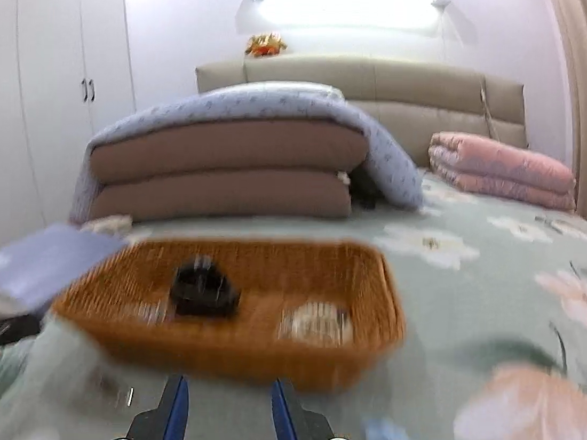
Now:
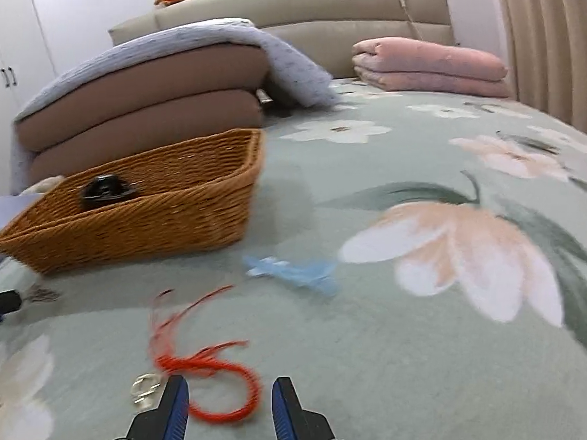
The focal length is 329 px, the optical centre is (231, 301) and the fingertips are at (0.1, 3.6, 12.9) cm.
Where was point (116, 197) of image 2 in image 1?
[214, 299]
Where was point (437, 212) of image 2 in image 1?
[533, 383]
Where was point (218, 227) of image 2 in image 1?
[337, 378]
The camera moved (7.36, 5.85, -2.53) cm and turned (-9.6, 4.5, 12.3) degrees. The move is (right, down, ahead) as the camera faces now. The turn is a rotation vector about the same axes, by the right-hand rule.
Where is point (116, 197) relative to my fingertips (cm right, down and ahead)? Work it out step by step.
In image 1: (214, 299)
Lens distortion: too large to triangulate
Depth by eye ≈ 29.6 cm
Right of the camera ≈ -11.3 cm
Down from the camera ≈ -10.2 cm
From the fingertips = (right, down, depth) - fingertips = (-11.3, -10.2, 29.6) - (0.1, 3.6, 12.9) = (-11.4, -13.8, 16.7) cm
If I closed now, would that point be between the fingertips? no
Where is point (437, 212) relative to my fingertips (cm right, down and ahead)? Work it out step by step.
In image 1: (533, 383)
Lens distortion: too large to triangulate
Depth by eye ≈ 23.7 cm
Right of the camera ≈ 17.9 cm
Down from the camera ≈ -7.8 cm
From the fingertips = (right, down, depth) - fingertips = (17.9, -7.8, 23.7) - (0.1, 3.6, 12.9) = (17.8, -11.4, 10.8) cm
If I closed now, would that point be between the fingertips? no
